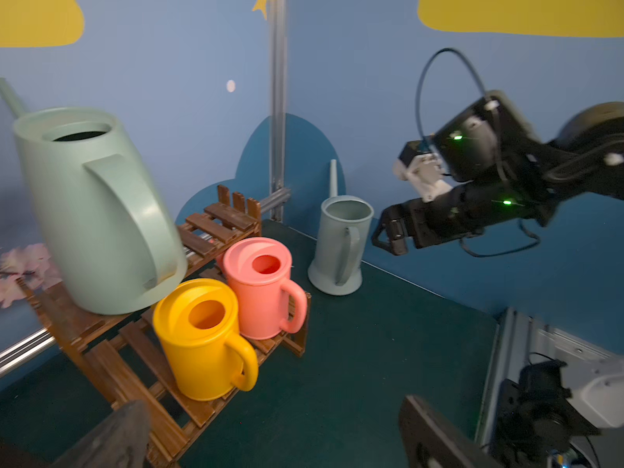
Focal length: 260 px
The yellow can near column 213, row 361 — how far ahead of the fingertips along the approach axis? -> 14.1 centimetres
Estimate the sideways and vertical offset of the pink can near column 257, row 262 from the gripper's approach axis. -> left: 2.5 centimetres and down: 9.0 centimetres
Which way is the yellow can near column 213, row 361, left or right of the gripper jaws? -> left
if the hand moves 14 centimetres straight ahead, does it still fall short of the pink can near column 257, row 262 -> yes
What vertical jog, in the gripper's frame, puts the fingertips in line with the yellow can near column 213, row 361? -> down: 14.5 centimetres
